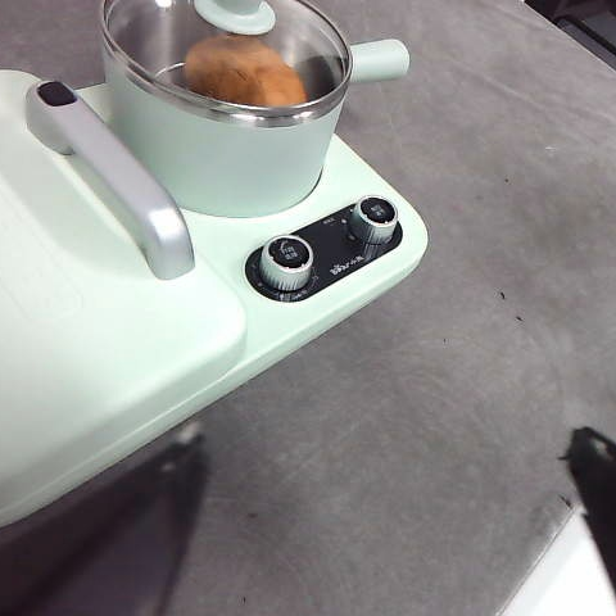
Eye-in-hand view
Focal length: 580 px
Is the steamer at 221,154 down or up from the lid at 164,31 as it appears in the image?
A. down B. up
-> A. down
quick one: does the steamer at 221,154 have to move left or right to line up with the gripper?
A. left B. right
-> B. right
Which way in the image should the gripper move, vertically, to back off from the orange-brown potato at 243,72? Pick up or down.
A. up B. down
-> B. down
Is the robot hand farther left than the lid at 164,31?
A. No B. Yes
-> A. No
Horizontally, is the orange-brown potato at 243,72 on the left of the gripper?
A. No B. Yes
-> B. Yes
